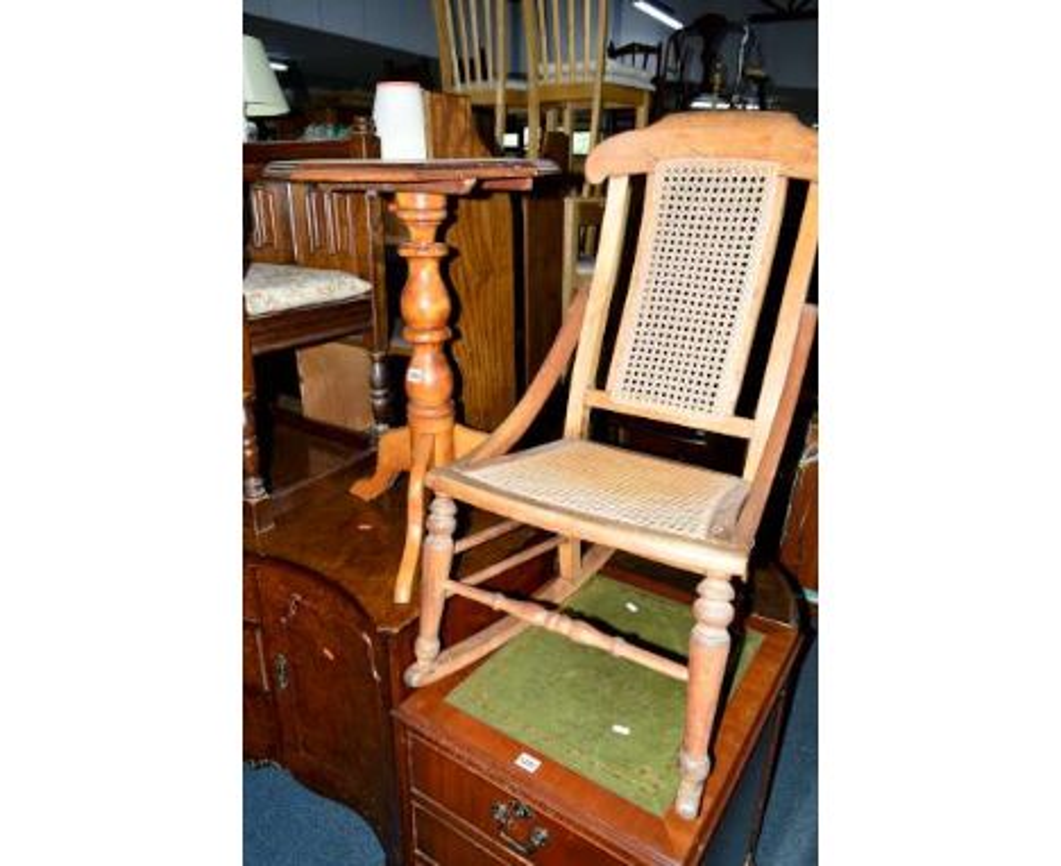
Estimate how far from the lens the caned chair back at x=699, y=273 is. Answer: 154 centimeters
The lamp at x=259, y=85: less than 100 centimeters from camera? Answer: no
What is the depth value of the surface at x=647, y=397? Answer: 158 centimeters
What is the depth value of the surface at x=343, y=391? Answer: 248 centimeters
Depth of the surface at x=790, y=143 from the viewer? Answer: 143 centimeters
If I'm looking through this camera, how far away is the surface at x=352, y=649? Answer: 154 centimeters
